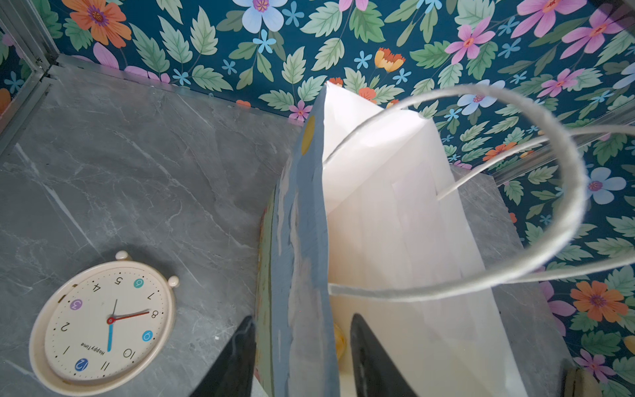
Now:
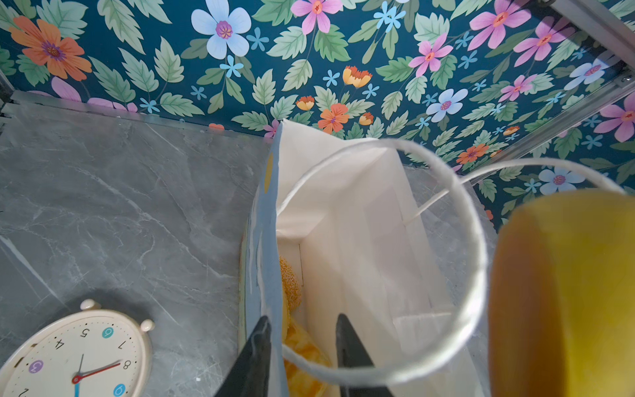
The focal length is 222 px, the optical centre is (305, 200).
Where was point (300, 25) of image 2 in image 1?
[337, 1]
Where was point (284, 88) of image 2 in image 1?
[313, 68]
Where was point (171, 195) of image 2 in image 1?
[199, 164]
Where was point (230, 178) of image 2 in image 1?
[254, 154]
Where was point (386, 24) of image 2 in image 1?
[426, 4]
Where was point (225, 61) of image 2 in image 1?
[259, 35]
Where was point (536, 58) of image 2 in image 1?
[586, 50]
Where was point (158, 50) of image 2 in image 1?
[195, 20]
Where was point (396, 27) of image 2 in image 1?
[437, 8]
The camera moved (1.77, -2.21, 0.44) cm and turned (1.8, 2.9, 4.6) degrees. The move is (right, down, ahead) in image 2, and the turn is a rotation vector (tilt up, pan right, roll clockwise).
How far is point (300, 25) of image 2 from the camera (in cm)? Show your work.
In image 1: (337, 1)
Lens distortion: small, but non-square pixels can throw off triangulation
Estimated depth ≈ 35.7 cm
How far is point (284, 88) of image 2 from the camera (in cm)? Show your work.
In image 1: (313, 68)
Lens distortion: small, but non-square pixels can throw off triangulation
Estimated depth ≈ 44.5 cm
